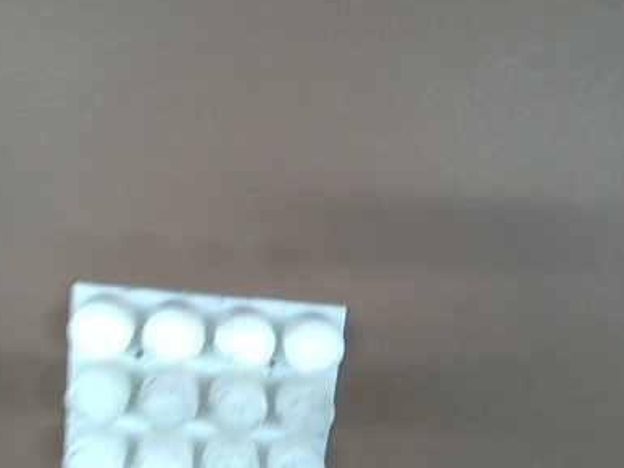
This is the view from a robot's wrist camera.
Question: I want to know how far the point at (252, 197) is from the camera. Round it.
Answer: 28 cm

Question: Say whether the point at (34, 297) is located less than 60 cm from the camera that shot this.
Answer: Yes

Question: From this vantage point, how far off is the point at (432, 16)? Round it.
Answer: 29 cm

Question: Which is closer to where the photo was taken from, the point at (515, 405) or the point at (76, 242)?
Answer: The point at (76, 242)

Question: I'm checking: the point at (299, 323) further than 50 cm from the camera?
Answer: No

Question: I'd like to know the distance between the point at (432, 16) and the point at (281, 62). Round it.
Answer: 7 cm

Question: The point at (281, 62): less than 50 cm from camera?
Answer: Yes

